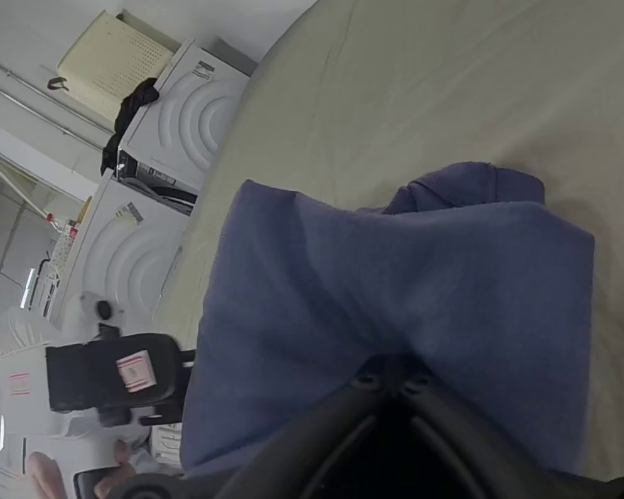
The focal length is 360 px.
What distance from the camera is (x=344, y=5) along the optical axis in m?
0.551

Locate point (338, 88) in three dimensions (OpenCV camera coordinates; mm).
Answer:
(22, -167, 345)

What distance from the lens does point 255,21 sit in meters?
1.251

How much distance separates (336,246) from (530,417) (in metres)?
0.080

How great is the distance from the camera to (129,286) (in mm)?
1116

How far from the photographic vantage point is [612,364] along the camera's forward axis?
0.233ft

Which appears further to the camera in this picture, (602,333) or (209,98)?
(209,98)

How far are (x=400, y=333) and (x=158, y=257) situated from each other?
47.42 inches

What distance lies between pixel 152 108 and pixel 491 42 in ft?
4.316

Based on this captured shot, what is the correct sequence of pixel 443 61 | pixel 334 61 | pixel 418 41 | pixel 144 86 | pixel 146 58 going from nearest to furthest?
pixel 443 61, pixel 418 41, pixel 334 61, pixel 144 86, pixel 146 58

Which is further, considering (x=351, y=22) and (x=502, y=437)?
(x=351, y=22)

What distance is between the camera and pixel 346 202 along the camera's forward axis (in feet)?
0.755

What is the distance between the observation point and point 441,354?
95mm

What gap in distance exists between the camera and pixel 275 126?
0.527 meters

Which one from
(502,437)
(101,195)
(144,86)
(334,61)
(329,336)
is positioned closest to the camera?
(502,437)

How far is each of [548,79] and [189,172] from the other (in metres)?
1.285

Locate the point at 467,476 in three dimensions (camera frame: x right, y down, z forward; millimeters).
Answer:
(26, 45, 56)

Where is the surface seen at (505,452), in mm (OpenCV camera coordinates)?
(35, 42, 56)

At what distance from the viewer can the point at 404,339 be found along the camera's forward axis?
0.106 m

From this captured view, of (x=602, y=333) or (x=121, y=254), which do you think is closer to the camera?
(x=602, y=333)

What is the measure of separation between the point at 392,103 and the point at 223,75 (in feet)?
4.458

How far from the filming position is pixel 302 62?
596 millimetres

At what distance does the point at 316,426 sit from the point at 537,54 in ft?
0.568
